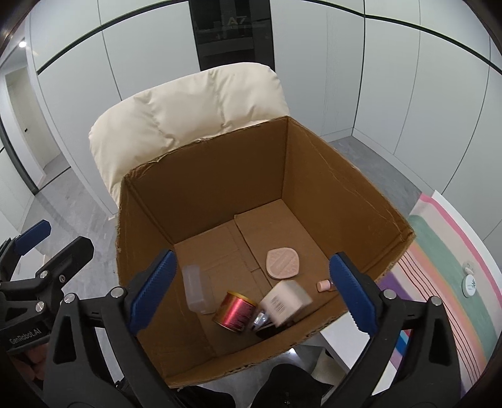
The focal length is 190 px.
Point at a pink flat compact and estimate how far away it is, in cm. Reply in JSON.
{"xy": [282, 263], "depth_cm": 33.5}
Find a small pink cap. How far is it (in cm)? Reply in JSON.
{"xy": [323, 285], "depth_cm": 30.4}
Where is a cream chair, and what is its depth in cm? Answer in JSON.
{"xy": [188, 103], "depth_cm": 40.2}
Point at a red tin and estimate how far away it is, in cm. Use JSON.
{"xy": [235, 310], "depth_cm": 26.0}
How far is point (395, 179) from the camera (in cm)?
103.7
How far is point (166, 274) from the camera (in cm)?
9.2
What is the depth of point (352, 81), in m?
1.040
